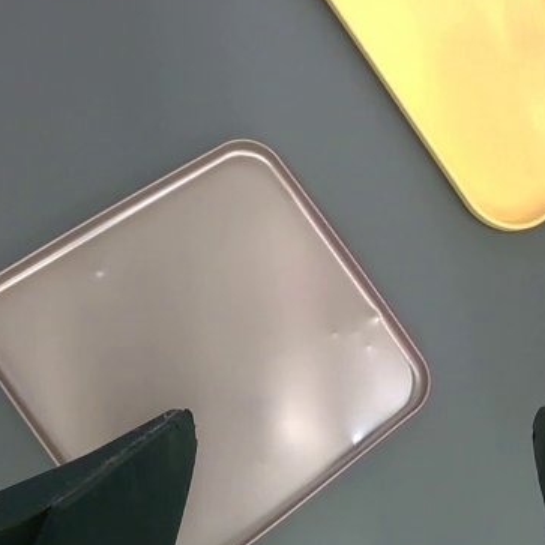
are your jaws left of the tray @ 209,295? Yes or no?

no

Is the gripper's fingertip position past the tray @ 209,295 after moving 10 centimetres forward? Yes or no?

no

